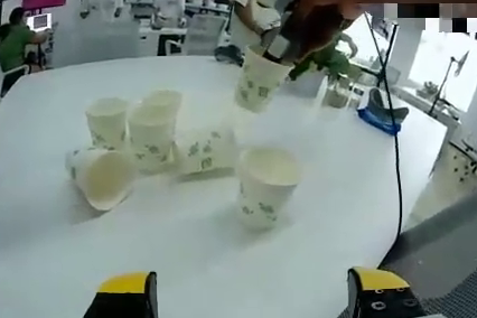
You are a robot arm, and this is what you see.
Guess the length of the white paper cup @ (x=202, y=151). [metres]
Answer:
Maybe 0.088m.
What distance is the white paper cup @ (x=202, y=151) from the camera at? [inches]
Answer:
I'd estimate 12.5in.
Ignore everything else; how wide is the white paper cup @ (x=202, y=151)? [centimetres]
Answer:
About 5.8cm across.
